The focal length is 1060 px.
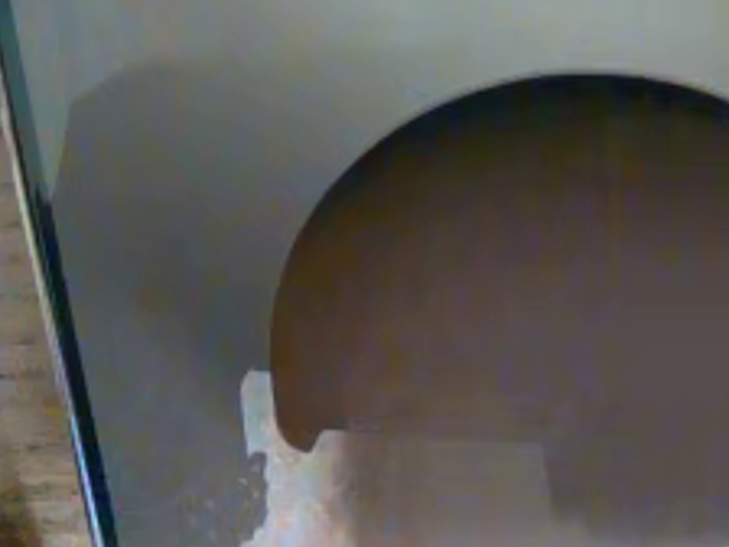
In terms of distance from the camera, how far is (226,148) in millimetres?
79

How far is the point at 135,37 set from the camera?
76 mm

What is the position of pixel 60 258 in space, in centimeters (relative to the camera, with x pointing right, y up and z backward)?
(-2.2, 0.1, -8.5)

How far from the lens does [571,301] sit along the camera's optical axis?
8.0 cm

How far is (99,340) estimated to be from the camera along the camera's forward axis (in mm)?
87

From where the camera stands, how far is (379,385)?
0.280 ft

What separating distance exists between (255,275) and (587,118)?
0.091 ft

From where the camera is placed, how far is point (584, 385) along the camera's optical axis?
8.2 cm

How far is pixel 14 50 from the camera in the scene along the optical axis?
78 mm

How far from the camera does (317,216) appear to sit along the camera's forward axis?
80 millimetres

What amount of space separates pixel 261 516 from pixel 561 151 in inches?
1.60

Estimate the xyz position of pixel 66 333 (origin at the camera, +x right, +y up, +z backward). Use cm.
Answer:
(-2.3, -0.5, -8.7)

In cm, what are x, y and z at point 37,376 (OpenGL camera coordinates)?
(-2.7, -0.8, -9.4)

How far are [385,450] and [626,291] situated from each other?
24mm

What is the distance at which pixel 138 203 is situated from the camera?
0.082m

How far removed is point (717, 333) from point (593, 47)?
24 mm

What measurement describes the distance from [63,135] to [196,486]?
0.031 m
